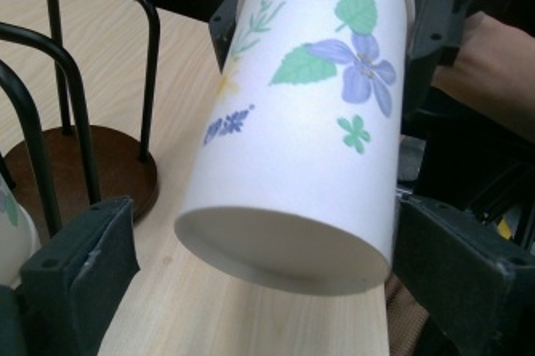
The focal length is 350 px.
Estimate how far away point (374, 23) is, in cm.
8.5
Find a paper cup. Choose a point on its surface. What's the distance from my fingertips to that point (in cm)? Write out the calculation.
Where the fingertips would meet: at (262, 212), depth ≈ 11.2 cm
Paper cup: at (285, 218), depth ≈ 6.8 cm
Forward = object depth − fingertip depth = 6.8 − 11.2 = -4.4 cm
Right of the fingertips ≈ 0.0 cm
Down from the fingertips ≈ -0.1 cm
Total distance = √(forward² + right² + down²) = √((-4.4)² + 0.0² + (-0.1)²) = 4.4 cm
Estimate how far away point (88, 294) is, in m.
0.070
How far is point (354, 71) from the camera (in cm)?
7.8
